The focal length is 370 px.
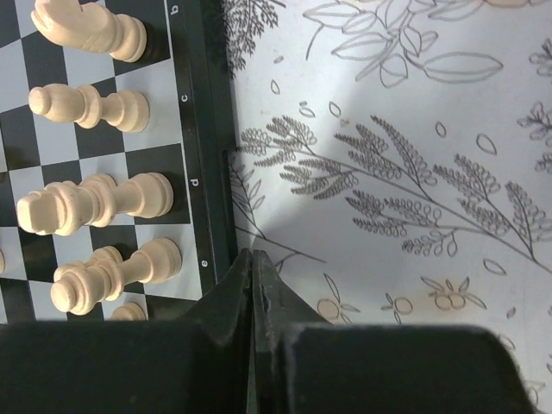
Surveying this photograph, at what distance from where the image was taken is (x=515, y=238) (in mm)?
112

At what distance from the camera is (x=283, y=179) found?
143mm

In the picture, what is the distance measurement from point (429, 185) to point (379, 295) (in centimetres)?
4.1

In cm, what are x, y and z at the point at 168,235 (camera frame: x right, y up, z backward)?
(-4.5, -1.2, -15.5)

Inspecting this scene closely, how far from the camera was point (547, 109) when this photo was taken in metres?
0.104

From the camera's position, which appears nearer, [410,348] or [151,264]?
[410,348]

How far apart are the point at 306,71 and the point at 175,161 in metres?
0.061

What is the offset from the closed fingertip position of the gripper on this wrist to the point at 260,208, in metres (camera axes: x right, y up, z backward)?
(0.002, 0.019, -0.001)

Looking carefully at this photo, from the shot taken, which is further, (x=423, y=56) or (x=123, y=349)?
(x=423, y=56)

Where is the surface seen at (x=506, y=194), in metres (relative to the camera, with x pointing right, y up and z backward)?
(0.067, 0.004, -0.111)

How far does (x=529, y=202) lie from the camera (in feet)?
0.358

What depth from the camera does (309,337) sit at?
1.28 inches

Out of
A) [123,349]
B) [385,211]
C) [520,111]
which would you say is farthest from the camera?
[385,211]

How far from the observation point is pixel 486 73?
109 millimetres

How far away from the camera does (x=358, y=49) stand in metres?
0.124

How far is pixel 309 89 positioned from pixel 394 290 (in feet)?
0.250

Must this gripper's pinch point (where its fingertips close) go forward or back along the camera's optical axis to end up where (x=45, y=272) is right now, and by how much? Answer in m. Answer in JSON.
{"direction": "forward", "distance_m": 0.052}

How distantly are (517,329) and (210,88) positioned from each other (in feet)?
0.431

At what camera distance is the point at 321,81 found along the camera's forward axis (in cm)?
13.1

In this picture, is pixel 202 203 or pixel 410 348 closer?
pixel 410 348

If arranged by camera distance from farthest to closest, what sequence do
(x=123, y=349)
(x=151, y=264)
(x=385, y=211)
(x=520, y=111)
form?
(x=151, y=264)
(x=385, y=211)
(x=520, y=111)
(x=123, y=349)

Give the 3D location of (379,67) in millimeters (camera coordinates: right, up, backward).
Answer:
(33, 45, -122)

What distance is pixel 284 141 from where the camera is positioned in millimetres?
141

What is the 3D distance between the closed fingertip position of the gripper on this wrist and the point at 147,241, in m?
0.049

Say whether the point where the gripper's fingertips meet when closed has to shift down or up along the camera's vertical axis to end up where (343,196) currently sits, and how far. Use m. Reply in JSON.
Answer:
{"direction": "up", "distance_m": 0.024}

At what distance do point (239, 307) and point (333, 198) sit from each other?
6.4 cm

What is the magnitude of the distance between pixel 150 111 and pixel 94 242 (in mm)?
73
